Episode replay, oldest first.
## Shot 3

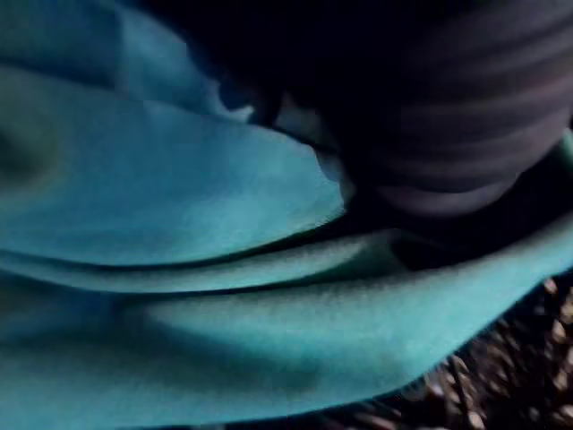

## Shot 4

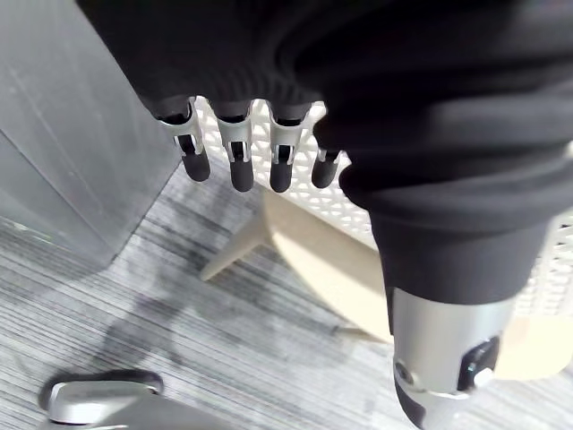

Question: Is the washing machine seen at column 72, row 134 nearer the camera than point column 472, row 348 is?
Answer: no

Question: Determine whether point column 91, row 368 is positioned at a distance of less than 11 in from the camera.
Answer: no

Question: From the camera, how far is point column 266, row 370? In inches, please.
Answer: The camera is 21.7 in from point column 266, row 370.

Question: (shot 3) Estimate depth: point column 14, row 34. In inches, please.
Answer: About 2.8 in.

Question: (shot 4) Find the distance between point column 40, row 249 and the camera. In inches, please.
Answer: It's about 19.1 in away.

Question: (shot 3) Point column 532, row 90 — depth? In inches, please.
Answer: That's 2.5 in.

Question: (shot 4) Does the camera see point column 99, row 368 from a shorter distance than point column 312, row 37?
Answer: no

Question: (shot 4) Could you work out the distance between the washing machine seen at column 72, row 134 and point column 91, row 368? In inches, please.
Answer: About 16.0 in apart.

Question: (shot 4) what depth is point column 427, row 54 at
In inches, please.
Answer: The camera is 1.7 in from point column 427, row 54.

